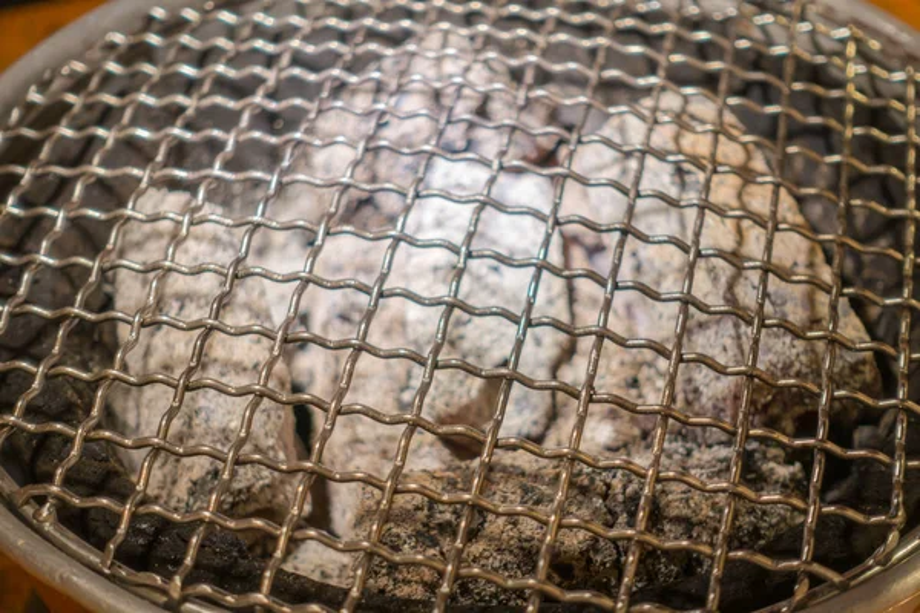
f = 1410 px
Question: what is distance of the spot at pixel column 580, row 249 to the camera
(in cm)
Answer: Approximately 34.0 cm.

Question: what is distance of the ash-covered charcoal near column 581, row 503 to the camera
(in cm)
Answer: Approximately 30.1 cm.

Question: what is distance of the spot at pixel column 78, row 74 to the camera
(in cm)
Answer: Approximately 36.0 cm.

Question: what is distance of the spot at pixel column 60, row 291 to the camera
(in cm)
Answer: Approximately 32.5 cm.

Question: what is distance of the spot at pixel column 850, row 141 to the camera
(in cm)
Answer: Approximately 33.9 cm.

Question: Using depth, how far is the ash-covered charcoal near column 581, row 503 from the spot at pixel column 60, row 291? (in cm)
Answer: About 12.9 cm, straight-line.

